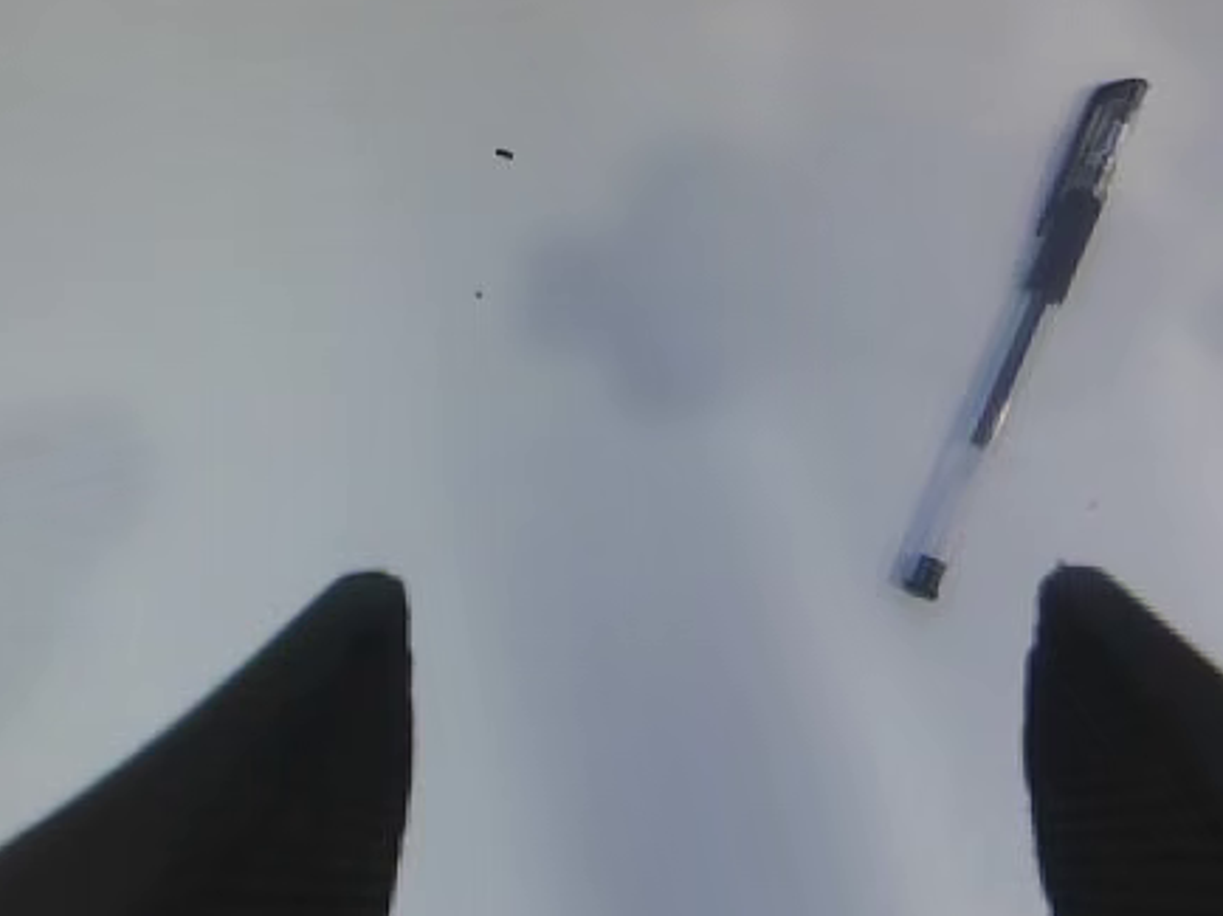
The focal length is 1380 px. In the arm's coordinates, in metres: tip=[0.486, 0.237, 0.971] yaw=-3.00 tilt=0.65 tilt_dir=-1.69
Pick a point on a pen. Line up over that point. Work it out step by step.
Pen: at (1080, 187)
Where the gripper would land: (532, 666)
Gap right in the picture ≈ 0.135 m
Gap up in the picture ≈ 0.121 m
Picture right, in the arm's axes = (cos(yaw), sin(yaw)) = (cos(-3.00), sin(-3.00)) = (-0.990, -0.141)
Picture up, in the arm's axes = (-sin(yaw), cos(yaw)) = (0.141, -0.990)
Move = gap right × picture right + gap up × picture up = 0.135 × (-0.990, -0.141) + 0.121 × (0.141, -0.990) = (-0.117, -0.139) m
Goal = tip + move = (0.486, 0.237) + (-0.117, -0.139) = (0.369, 0.098) m
Distance to move = √((-0.117)² + (-0.139)²) = 0.182 m
Lined up before the move (within 0.02 m)? 0.182 ≥ 0.02, so no
